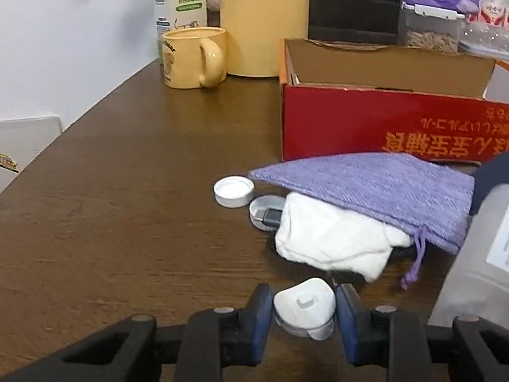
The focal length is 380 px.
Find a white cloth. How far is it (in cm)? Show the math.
Location: (333, 237)
Edge pixels: (280, 222), (388, 257)
Size in pixels = sqrt((388 - 280)**2 + (257 - 222)**2) = 114 px
Real size ~ 6.1 cm
Depth = focal length * real size / size in pixels = 380 * 6.1 / 114 = 20.3 cm
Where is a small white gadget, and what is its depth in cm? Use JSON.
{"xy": [304, 308], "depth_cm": 13.3}
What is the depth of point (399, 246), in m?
0.212
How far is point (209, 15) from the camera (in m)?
0.603
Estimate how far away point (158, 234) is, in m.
0.245
